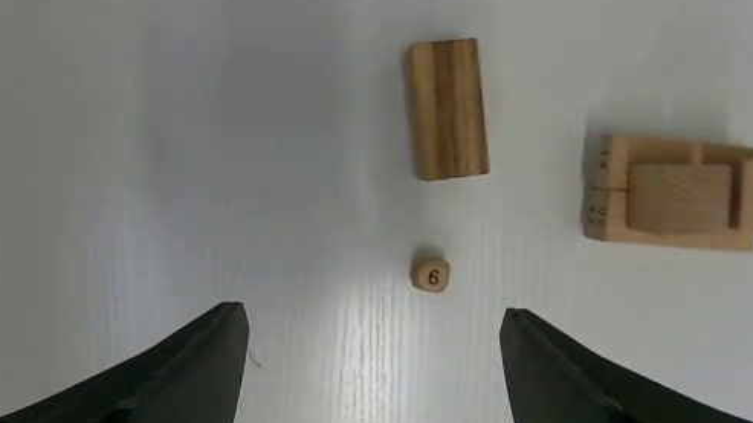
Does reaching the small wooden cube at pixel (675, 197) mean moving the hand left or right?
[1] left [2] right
[2] right
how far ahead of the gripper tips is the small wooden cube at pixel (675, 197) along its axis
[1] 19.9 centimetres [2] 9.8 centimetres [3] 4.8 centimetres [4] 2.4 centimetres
[2] 9.8 centimetres
